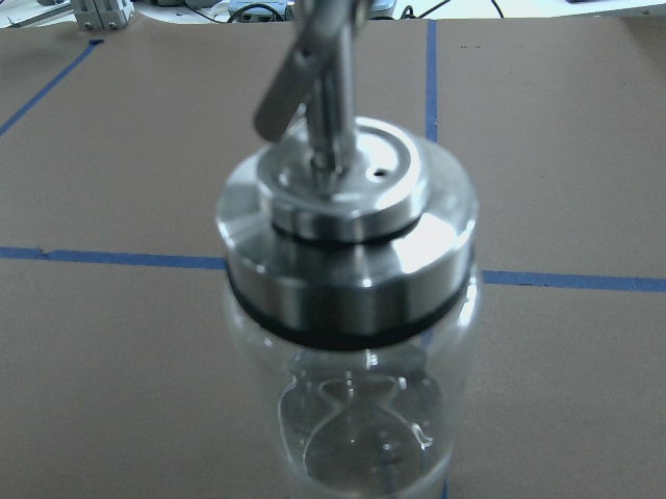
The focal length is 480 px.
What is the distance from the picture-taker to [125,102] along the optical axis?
1.554 ft

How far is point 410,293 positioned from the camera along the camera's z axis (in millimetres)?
85

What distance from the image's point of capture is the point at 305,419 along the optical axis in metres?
0.12

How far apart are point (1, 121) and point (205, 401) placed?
0.39m

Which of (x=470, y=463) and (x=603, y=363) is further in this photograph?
(x=603, y=363)

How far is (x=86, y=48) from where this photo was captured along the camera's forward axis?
0.57 m

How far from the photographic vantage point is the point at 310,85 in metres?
0.08

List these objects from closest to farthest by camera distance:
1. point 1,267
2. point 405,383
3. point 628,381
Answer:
point 405,383 < point 628,381 < point 1,267

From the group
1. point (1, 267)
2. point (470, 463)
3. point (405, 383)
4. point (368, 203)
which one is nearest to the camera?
point (368, 203)

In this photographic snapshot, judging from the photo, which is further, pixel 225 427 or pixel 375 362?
pixel 225 427

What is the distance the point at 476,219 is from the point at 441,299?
249 millimetres

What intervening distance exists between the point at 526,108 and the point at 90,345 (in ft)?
1.26

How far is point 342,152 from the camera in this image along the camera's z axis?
3.47 inches

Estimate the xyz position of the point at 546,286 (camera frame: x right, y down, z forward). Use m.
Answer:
(0.125, 0.023, 0.283)

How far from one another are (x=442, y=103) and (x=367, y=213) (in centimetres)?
38.5

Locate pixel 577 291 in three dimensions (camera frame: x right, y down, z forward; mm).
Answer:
(141, 25, 279)

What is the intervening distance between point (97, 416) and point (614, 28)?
1.976 feet

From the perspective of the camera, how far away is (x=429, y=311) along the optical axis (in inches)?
3.56

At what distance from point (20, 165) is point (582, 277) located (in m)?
0.44

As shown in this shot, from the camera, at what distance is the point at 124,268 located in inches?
12.38

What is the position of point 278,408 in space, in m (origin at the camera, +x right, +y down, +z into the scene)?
(-0.014, 0.040, 0.120)

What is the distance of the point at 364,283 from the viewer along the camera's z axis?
0.08 meters

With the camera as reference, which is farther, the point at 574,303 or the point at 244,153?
the point at 244,153
